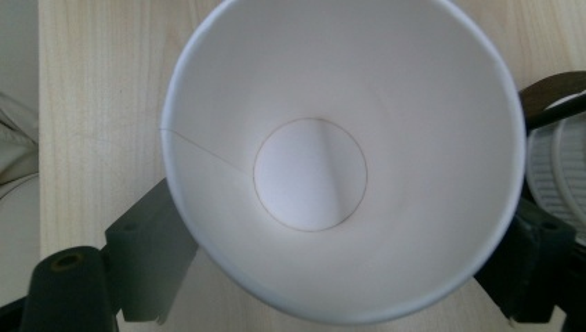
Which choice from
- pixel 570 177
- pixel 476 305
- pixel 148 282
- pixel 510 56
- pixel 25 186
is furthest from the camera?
pixel 25 186

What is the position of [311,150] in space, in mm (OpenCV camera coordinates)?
(9, -7, 141)

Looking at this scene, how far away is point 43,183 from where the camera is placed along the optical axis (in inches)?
5.94

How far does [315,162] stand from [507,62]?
0.126 m

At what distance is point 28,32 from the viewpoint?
0.769 feet

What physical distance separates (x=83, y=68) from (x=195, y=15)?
0.066 meters

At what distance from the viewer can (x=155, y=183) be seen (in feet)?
0.498

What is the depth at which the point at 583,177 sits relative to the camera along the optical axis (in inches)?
4.61

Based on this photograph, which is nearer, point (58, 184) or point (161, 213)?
point (161, 213)

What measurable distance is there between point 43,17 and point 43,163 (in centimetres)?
8.3

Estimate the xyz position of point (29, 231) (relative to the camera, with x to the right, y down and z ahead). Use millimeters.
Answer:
(-191, 48, 217)

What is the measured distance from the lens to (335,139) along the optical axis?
141mm

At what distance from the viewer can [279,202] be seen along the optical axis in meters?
0.130

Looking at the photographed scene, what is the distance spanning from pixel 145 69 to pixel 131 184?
62 millimetres

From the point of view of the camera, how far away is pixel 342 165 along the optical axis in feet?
0.449

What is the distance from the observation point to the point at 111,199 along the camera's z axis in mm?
150

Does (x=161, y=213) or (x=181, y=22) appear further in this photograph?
(x=181, y=22)

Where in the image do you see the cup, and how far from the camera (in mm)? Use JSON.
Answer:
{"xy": [337, 159], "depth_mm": 138}
